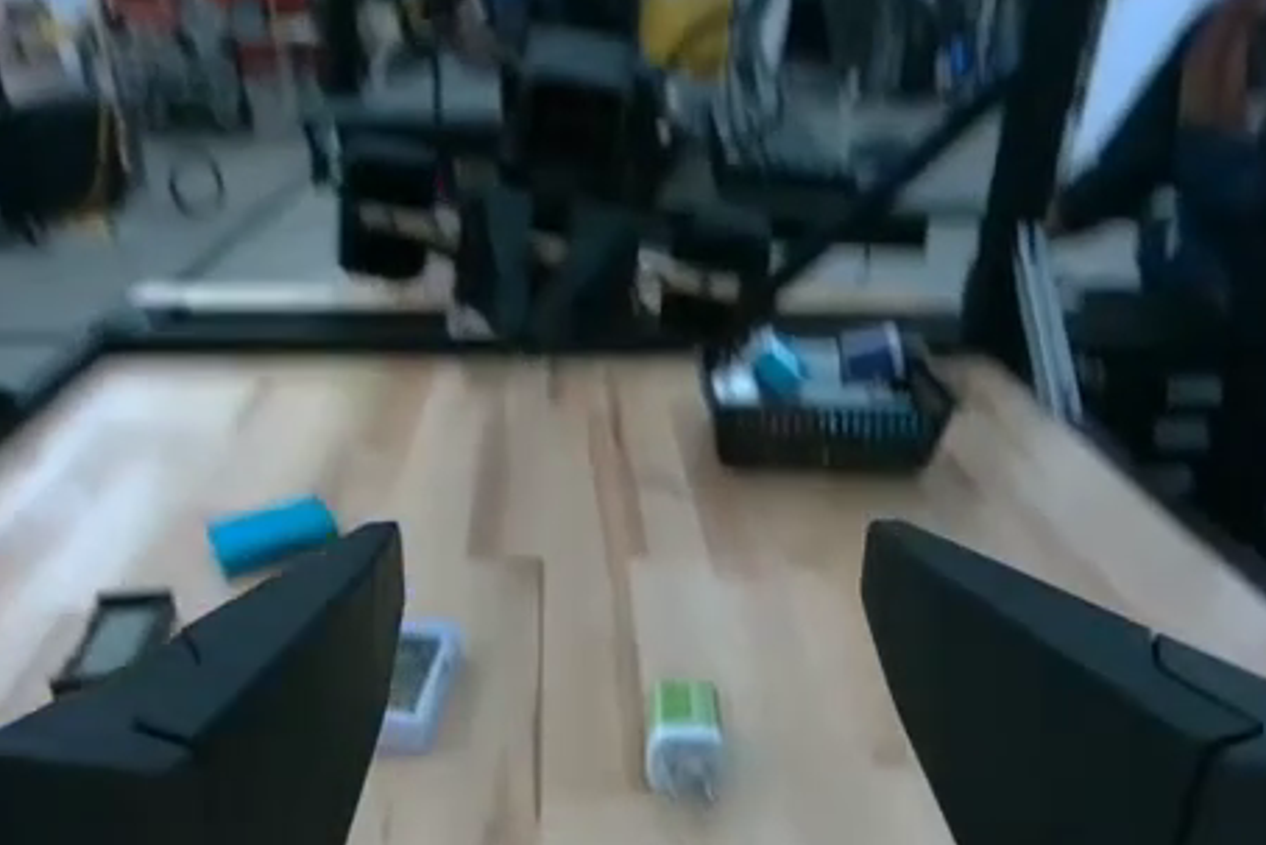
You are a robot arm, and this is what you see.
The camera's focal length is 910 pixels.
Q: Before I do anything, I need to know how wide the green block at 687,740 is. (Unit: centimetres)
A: 2.7 cm.
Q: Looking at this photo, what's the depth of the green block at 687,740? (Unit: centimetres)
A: 32.9 cm.
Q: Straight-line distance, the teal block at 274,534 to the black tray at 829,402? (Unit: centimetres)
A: 32.7 cm.
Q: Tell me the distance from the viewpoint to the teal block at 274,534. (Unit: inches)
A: 18.6 in.
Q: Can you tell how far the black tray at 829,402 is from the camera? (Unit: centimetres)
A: 54.4 cm.
